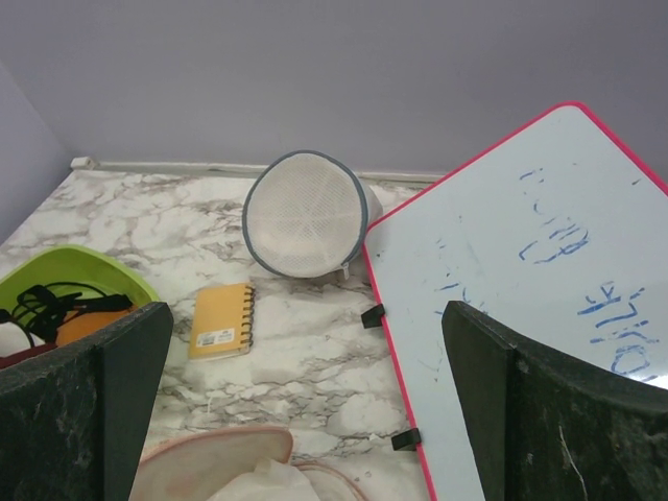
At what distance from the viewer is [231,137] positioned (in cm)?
80.0

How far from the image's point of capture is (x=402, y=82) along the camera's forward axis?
640 mm

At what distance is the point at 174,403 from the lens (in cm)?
52.9

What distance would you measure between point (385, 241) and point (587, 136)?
24.7 centimetres

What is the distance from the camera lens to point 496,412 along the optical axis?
0.105 meters

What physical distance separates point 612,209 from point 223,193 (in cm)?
58.2

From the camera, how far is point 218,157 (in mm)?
844

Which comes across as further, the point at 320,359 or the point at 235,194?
the point at 235,194

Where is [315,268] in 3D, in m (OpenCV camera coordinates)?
(-0.023, 0.023, 0.556)

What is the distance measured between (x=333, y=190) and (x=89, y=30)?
493mm

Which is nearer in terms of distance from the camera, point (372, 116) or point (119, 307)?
point (119, 307)

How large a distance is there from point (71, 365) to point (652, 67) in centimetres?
67.0

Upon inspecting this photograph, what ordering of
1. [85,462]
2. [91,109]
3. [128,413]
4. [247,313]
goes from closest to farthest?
[85,462] < [128,413] < [247,313] < [91,109]

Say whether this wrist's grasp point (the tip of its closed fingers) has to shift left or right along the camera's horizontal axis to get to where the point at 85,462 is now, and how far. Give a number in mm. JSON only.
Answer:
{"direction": "left", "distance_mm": 43}

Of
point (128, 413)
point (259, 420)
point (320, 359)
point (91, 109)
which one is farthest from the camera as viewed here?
point (91, 109)

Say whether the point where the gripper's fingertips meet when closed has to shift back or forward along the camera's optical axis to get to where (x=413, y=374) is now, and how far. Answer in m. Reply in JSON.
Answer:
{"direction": "forward", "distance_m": 0.315}

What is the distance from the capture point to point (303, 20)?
607 millimetres

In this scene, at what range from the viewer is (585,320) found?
0.387m

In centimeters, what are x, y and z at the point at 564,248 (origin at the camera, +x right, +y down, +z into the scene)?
(21.6, -0.1, 42.8)

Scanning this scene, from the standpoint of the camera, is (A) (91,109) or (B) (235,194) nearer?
(B) (235,194)

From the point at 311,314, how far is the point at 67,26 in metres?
0.609

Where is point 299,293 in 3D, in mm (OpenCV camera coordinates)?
(-47, 59, 610)

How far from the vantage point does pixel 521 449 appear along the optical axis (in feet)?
0.303

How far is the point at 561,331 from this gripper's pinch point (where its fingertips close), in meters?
0.326

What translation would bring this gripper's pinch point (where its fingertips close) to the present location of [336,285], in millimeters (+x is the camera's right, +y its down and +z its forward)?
(13, 28, 459)

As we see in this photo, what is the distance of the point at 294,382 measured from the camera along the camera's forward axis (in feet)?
1.717

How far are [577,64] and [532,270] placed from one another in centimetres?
29.9
